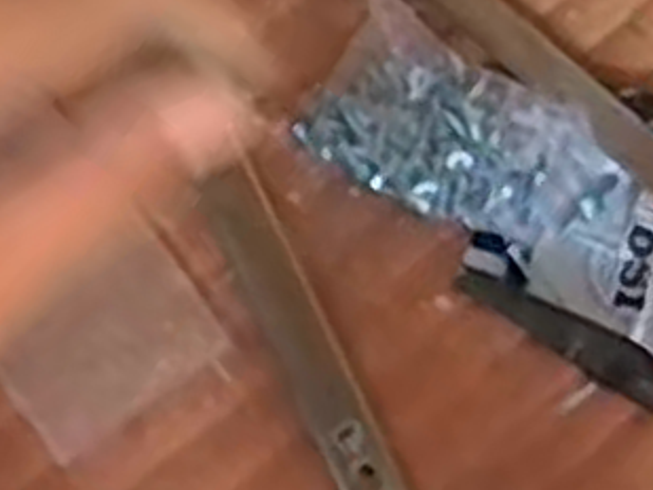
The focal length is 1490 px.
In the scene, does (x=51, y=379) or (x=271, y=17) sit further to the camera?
(x=271, y=17)

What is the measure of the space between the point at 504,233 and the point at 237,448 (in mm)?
107

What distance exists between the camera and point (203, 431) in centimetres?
44.0

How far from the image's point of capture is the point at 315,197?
0.481 m

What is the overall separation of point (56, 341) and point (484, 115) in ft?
0.506

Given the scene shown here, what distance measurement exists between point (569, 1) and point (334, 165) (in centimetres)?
9.9

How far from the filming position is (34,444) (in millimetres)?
439

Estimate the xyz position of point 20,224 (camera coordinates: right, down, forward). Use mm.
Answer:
(-52, -3, 249)

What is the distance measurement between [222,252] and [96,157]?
21.3 centimetres

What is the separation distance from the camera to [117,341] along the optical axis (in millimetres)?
453

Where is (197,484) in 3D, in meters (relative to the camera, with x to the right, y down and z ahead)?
(-0.038, 0.070, 0.435)

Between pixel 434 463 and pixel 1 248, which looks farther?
pixel 434 463

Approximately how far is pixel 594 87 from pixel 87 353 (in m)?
0.184

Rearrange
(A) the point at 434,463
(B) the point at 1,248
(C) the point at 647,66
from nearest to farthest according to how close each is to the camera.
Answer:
(B) the point at 1,248 → (A) the point at 434,463 → (C) the point at 647,66

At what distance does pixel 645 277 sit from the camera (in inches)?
18.28

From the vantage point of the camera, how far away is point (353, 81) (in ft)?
1.564

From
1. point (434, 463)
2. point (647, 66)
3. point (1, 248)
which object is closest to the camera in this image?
point (1, 248)

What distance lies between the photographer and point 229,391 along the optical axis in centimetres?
44.4

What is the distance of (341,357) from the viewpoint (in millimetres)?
447

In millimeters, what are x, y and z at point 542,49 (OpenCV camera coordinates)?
(70, -64, 489)

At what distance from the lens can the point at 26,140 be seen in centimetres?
24.0

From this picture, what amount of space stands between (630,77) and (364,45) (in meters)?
0.089

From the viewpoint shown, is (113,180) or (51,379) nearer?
(113,180)
